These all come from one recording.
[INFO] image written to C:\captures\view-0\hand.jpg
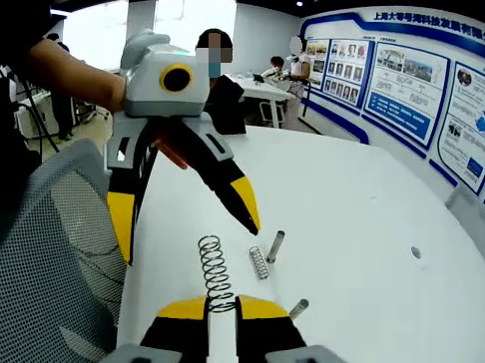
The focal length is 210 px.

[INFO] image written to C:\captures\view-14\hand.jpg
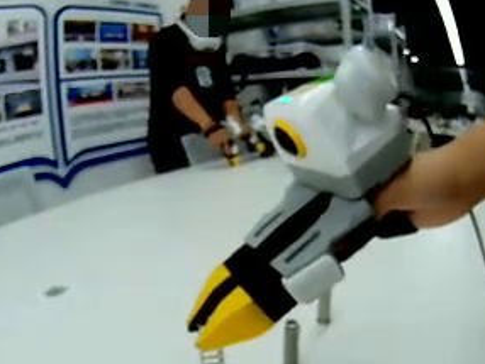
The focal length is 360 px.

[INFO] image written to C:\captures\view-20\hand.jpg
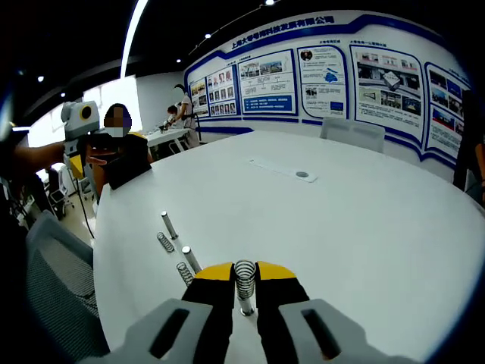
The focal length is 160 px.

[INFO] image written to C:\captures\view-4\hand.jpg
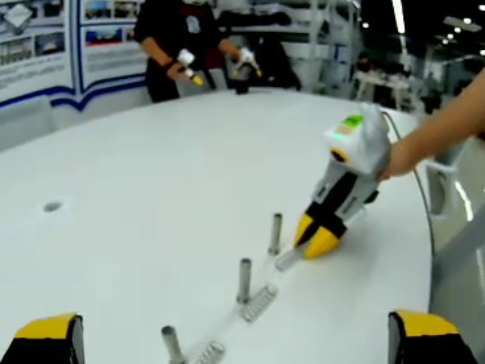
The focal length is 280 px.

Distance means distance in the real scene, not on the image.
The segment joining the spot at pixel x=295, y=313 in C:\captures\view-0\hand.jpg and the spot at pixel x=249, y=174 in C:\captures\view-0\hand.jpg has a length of 14.1 inches.
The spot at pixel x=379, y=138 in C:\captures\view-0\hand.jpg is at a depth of 89.3 inches.
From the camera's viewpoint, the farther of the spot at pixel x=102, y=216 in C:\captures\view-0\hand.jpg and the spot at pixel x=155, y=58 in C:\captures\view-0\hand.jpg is the spot at pixel x=102, y=216 in C:\captures\view-0\hand.jpg.
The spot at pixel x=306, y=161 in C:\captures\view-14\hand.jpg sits 8.5 inches from the camera.
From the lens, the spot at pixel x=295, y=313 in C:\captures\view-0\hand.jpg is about 7.7 inches away.
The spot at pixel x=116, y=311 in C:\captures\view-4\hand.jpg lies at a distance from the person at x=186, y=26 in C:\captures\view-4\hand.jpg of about 58.0 inches.
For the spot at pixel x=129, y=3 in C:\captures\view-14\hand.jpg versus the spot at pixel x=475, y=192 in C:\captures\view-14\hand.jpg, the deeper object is the spot at pixel x=129, y=3 in C:\captures\view-14\hand.jpg.
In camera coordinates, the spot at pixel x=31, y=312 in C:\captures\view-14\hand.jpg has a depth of 16.9 inches.
